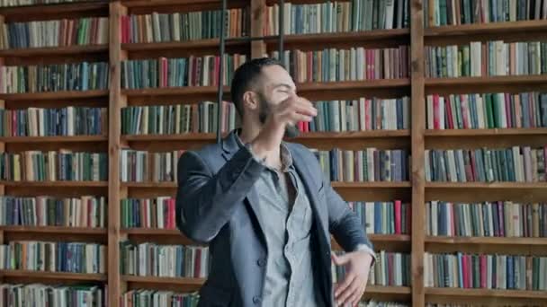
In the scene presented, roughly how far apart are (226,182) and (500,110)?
2.25 metres

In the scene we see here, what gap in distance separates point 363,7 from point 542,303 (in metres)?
1.83

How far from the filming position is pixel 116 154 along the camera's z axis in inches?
133

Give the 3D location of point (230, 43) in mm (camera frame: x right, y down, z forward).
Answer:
(-252, -651, 3316)

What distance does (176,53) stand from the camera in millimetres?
3516

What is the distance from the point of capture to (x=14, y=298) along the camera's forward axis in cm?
354

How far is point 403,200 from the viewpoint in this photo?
3150 mm

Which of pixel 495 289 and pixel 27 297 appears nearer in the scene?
pixel 495 289

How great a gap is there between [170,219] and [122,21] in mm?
1239

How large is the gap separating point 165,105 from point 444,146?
1665 mm

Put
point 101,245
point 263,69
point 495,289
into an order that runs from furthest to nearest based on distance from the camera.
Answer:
1. point 101,245
2. point 495,289
3. point 263,69

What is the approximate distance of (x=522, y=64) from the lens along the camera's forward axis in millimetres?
2875

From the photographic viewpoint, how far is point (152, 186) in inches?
132

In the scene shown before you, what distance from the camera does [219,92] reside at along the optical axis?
119 inches

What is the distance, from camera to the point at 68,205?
3471 millimetres

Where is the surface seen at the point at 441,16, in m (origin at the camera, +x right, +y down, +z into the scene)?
(0.89, -0.72, 2.96)

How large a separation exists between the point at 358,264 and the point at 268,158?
295 millimetres

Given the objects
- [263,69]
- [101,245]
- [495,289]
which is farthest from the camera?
[101,245]

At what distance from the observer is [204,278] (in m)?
3.23

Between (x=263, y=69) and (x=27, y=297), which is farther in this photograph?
(x=27, y=297)

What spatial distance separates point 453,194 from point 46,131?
8.17 ft

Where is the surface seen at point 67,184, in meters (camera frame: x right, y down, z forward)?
(-1.27, 0.19, 3.46)
